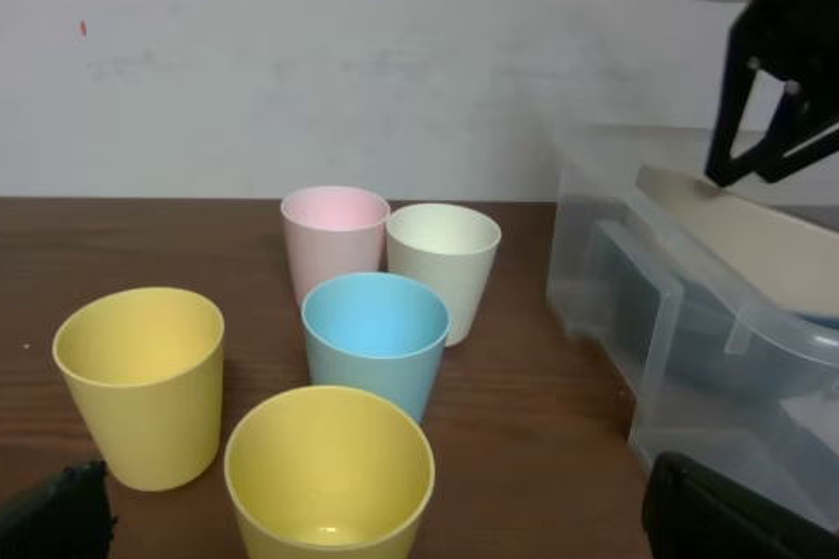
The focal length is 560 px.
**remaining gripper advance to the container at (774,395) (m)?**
0.126

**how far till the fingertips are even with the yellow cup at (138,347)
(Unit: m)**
0.178

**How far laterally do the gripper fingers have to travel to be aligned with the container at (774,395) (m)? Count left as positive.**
-0.177

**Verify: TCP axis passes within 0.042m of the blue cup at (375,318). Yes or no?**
No.

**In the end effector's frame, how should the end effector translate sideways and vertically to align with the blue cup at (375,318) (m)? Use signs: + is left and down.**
-0.005, 0.085

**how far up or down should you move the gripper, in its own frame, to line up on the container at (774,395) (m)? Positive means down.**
0.076

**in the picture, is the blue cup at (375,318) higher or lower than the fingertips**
Higher.

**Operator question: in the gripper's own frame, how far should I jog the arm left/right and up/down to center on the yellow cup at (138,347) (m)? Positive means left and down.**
0.119, 0.085

